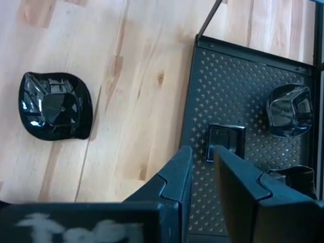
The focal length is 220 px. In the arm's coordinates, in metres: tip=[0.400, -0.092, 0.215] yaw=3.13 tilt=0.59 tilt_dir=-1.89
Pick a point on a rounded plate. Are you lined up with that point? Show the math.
Rounded plate: pixel (289, 109)
Spot straight below the gripper: (163, 162)
Offset right in the picture ~ 0.203 m
Offset up in the picture ~ 0.086 m
Picture right, in the arm's axes = (cos(yaw), sin(yaw)) = (cos(3.13), sin(3.13)) = (-1.000, 0.012)
Picture up, in the arm's axes = (-sin(yaw), cos(yaw)) = (-0.012, -1.000)
Move = offset right * picture right + offset up * picture up = 0.203 * (-1.000, 0.012) + 0.086 * (-0.012, -1.000) = (-0.204, -0.084) m
Target = tip + move = (0.400, -0.092) + (-0.204, -0.084) = (0.196, -0.176) m
Distance to move = sqrt((-0.204)**2 + (-0.084)**2) = 0.221 m
Lined up (within 0.02 m)? 0.221 >= 0.02, so no
